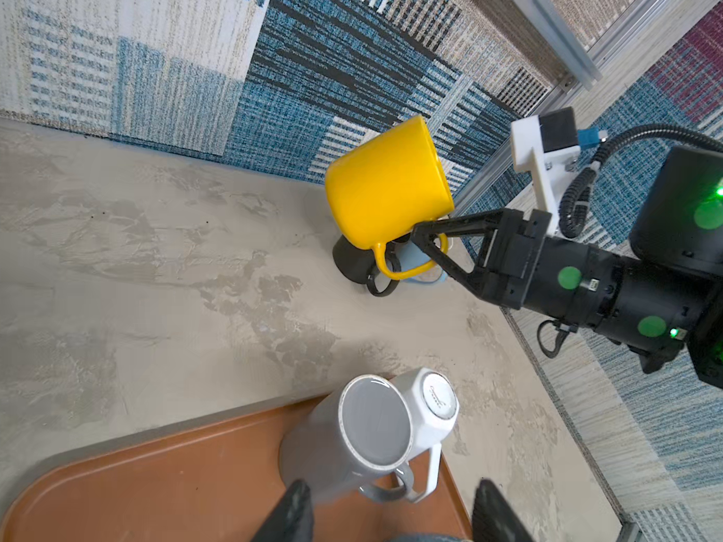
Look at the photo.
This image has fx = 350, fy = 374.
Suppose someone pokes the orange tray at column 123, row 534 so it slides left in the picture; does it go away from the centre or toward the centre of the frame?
away from the centre
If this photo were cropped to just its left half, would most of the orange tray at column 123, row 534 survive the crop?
yes
